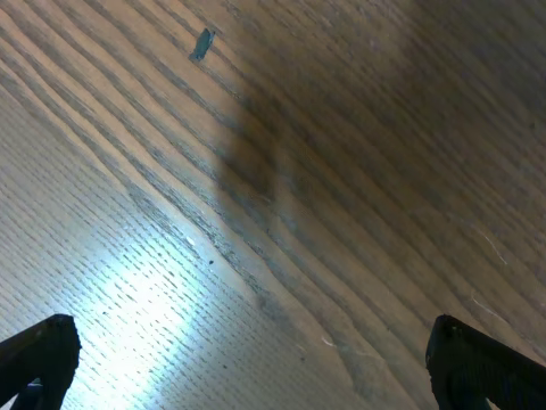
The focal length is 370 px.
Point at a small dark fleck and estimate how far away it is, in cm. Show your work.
Location: (206, 35)
Edge pixels: (195, 60), (209, 31)
Apparent size = √((209 - 195)² + (60 - 31)²) = 32 px
True size ≈ 1.4 cm
Depth = focal length × true size / apparent size = 370 × 1.4 / 32 = 16.2 cm
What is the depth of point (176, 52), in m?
0.17
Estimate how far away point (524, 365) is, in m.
0.06
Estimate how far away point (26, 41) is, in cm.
16.7
